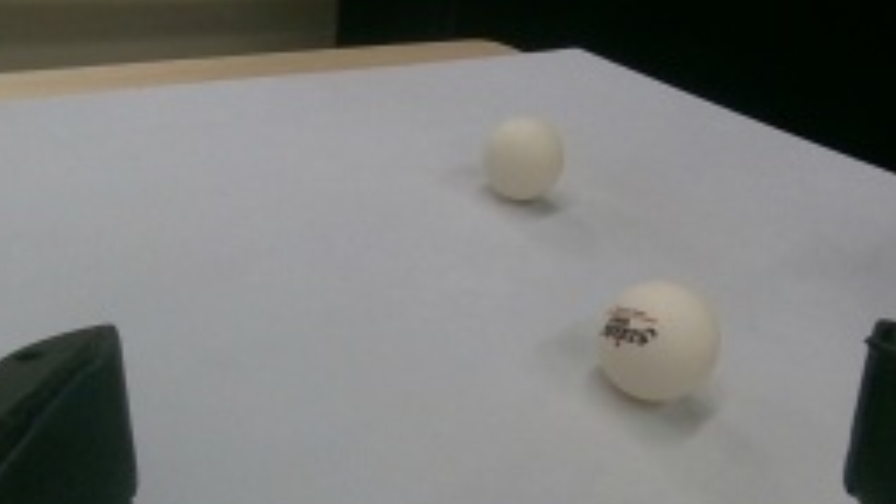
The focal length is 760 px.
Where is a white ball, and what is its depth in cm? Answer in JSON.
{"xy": [656, 337], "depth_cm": 23.5}
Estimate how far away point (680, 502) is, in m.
0.221
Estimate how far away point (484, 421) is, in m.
0.237
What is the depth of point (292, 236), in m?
0.313
